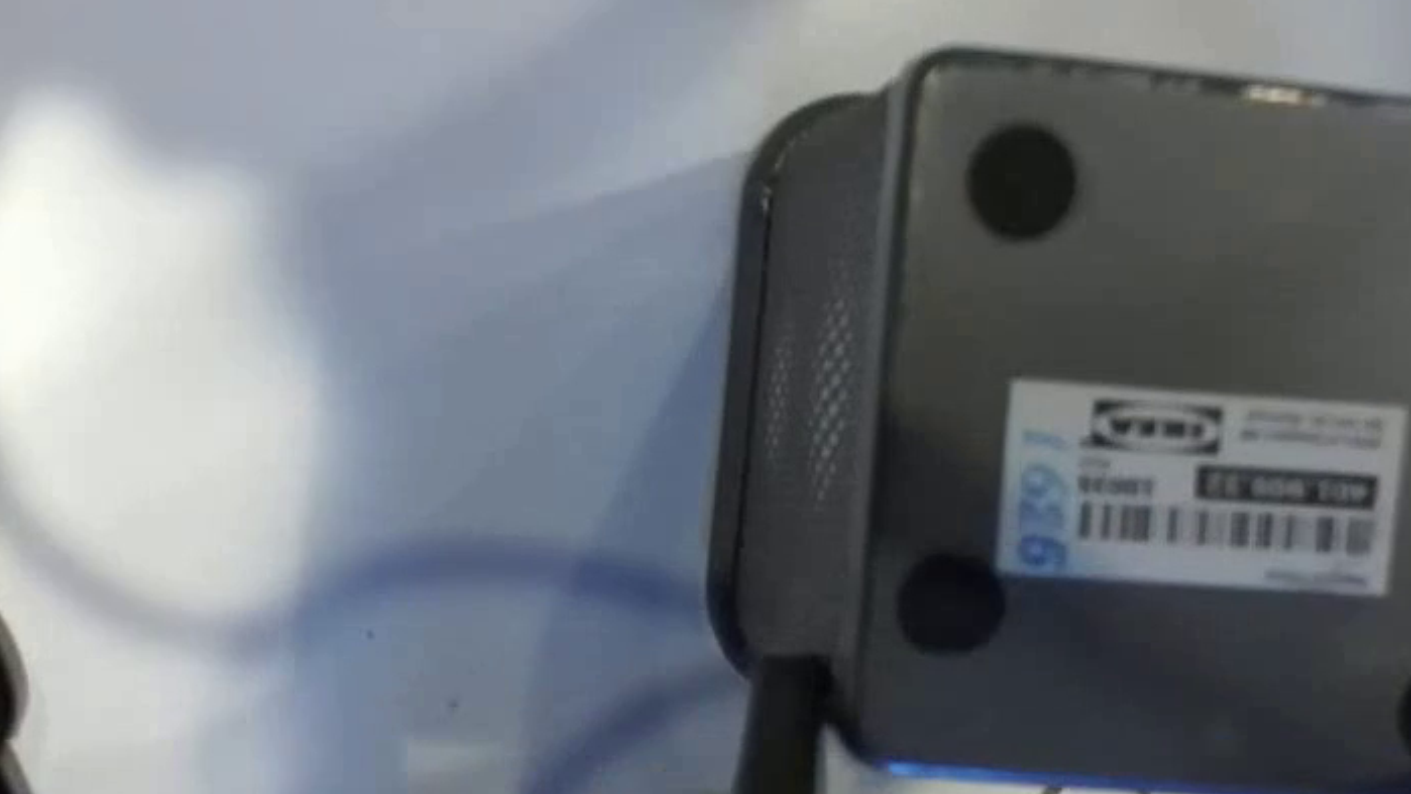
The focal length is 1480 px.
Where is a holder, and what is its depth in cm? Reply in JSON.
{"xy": [1224, 287], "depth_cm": 13.5}
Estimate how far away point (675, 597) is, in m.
0.249
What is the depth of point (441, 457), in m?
0.229
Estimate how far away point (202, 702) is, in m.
0.224
